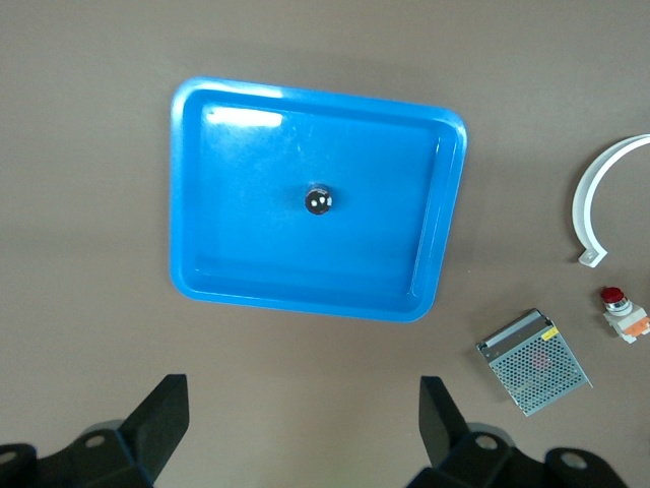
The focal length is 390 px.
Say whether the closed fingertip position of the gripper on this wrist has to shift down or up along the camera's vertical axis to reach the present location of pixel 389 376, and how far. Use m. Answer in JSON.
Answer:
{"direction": "down", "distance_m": 0.124}

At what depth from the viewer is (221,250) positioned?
1.675 ft

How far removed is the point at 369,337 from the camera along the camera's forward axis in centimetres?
55.3

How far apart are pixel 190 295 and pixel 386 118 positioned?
32.2 cm

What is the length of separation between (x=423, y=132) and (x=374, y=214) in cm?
11.4

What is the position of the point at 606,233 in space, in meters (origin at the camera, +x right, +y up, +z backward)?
(0.369, 0.020, -0.516)

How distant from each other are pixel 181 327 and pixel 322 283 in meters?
0.206

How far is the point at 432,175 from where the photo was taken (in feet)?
1.599

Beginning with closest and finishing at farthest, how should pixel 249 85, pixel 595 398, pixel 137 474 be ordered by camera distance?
pixel 137 474, pixel 249 85, pixel 595 398

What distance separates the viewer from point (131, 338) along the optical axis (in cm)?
54.5

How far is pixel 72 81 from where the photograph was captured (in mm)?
450

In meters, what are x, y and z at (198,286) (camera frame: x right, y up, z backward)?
(-0.165, -0.048, -0.500)

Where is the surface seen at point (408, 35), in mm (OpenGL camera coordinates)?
(91, 242, -443)

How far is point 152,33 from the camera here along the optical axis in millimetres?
438

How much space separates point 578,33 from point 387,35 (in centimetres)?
21.9

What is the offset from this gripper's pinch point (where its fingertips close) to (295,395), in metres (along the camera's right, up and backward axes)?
(-0.039, -0.155, -0.414)

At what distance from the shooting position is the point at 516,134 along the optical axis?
0.477 m

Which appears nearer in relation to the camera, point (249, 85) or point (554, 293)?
point (249, 85)

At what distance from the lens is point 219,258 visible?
514mm

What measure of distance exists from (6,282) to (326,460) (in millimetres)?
521

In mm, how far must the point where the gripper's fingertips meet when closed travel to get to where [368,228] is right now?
358

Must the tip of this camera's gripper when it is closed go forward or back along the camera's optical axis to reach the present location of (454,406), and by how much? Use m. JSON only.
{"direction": "back", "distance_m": 0.038}

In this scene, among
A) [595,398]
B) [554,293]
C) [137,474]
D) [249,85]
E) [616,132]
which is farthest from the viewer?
[595,398]

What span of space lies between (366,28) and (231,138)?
19.9 cm

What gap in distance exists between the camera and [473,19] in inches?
17.32

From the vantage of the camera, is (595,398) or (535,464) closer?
(535,464)
